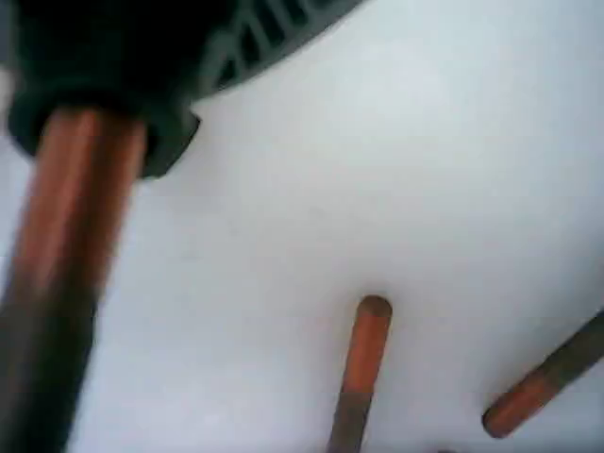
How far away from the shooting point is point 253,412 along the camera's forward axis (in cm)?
19.8

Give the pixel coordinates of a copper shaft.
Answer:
(66, 284)

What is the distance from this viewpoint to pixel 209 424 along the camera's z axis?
0.197m

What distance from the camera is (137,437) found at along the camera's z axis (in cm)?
19.6

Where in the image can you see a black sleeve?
[90,85]

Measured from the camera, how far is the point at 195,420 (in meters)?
0.197

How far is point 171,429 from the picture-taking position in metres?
0.196

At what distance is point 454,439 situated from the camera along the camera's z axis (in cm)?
20.2
